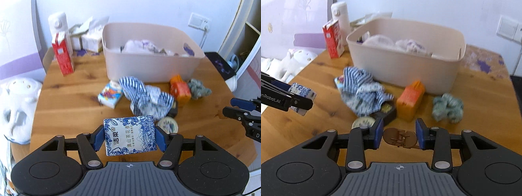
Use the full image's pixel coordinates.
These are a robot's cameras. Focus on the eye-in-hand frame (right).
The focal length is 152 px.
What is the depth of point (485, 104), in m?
0.34
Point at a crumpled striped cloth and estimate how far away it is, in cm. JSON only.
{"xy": [363, 92], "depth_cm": 29.6}
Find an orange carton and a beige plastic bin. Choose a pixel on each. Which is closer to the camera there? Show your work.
Orange carton: pixel (410, 102), depth: about 28.3 cm
Beige plastic bin: pixel (401, 67), depth: about 32.4 cm
Compare the depths: 28.3 < 32.4
Answer: orange carton
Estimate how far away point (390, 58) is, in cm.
31.3
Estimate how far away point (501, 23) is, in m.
0.44
